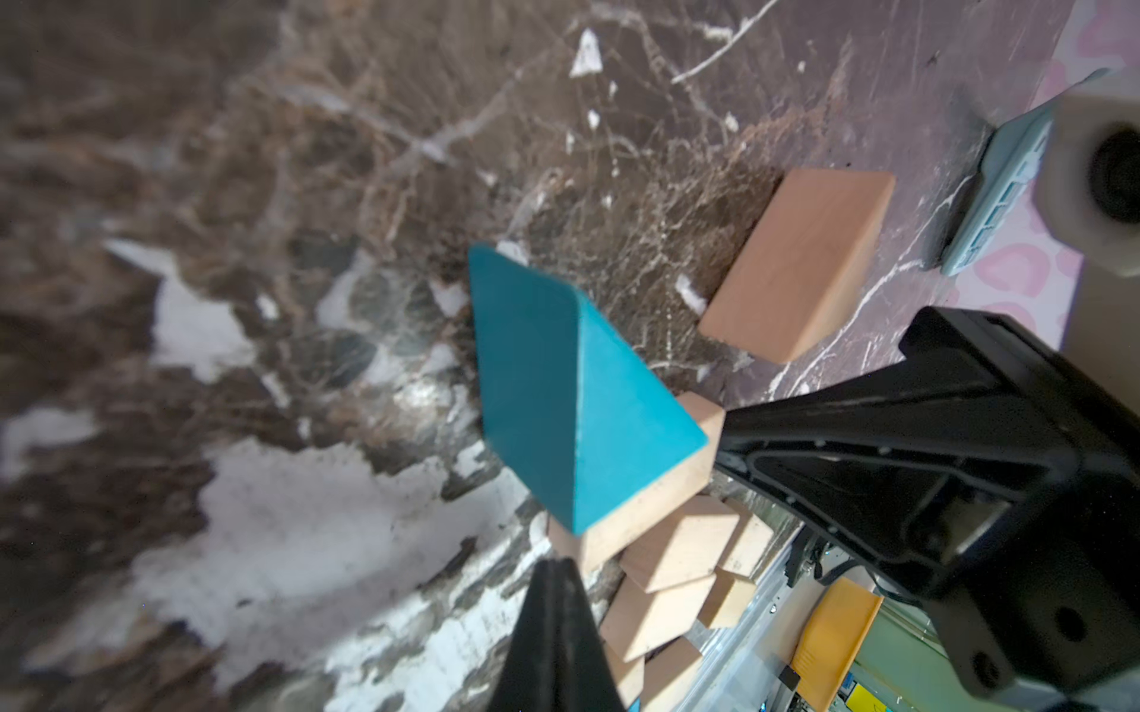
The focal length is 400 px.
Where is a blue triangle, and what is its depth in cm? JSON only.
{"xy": [588, 426], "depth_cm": 5.7}
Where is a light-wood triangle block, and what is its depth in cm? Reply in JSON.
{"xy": [785, 298], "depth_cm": 11.1}
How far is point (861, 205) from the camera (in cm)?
10.9
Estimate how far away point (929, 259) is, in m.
0.321
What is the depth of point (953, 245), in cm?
33.6
